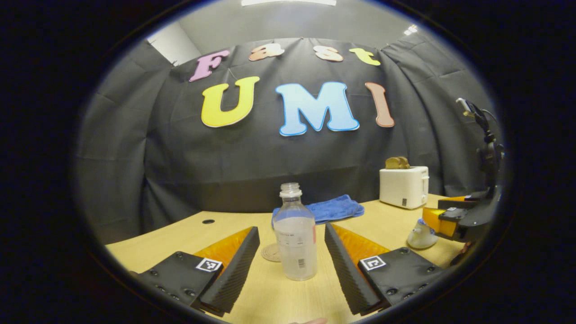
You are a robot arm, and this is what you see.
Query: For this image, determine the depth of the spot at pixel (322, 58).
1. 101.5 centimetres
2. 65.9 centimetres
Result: 2
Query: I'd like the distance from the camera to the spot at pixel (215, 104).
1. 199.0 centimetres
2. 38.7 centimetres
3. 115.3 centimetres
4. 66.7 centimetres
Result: 4
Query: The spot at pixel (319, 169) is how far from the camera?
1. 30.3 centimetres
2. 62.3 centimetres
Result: 2
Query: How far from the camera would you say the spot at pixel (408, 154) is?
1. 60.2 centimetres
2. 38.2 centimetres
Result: 1
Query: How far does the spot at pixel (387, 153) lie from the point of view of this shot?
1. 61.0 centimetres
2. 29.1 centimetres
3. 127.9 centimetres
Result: 1
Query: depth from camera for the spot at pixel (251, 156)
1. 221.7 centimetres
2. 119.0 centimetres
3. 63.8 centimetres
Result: 3
